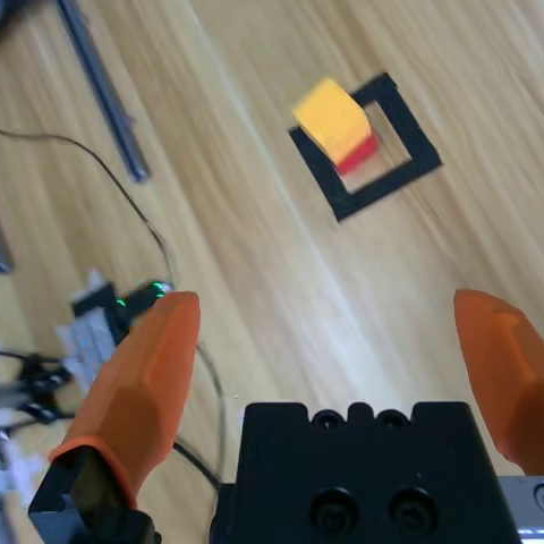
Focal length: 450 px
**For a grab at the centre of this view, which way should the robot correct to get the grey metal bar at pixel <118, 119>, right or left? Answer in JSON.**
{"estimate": "left"}

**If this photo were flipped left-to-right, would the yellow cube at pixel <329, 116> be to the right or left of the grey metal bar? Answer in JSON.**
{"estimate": "left"}

